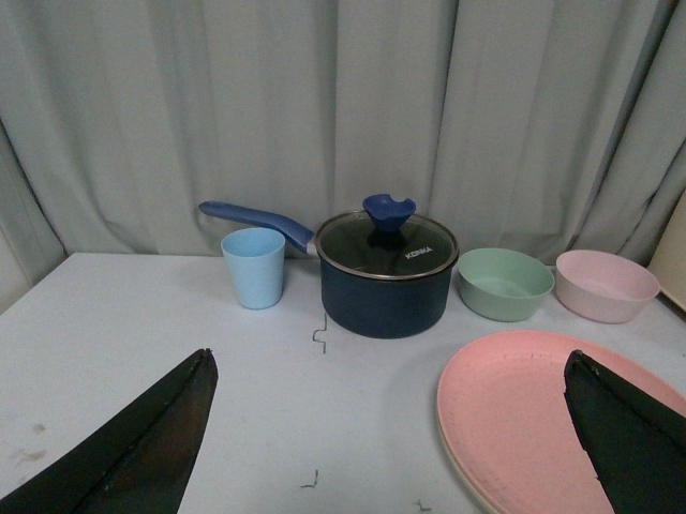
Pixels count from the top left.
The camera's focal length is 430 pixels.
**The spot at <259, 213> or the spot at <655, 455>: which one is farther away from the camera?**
The spot at <259, 213> is farther.

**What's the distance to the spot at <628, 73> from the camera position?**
Maybe 0.476 m.

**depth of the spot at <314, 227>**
0.601 m, roughly.

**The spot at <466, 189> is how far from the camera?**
It's roughly 0.562 m from the lens.

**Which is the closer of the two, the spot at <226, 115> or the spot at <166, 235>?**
The spot at <226, 115>, it seems.

